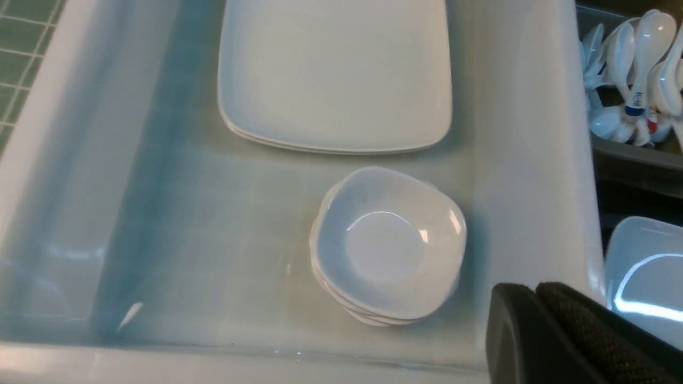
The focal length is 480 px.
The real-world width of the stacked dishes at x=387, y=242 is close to 13.0 cm.
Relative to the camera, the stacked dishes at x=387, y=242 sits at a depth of 42.7 cm.
